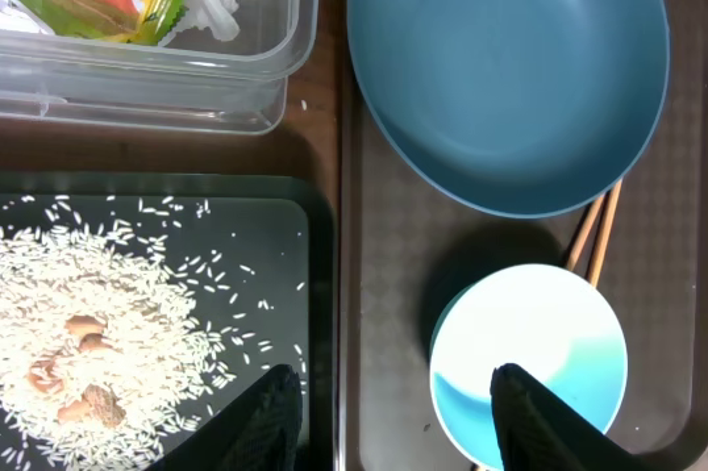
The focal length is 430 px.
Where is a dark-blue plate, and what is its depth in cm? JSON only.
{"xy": [508, 88], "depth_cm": 28.5}
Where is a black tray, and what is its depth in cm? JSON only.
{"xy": [232, 223], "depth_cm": 24.1}
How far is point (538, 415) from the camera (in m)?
0.067
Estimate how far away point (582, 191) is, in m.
0.256
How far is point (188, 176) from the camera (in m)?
0.212
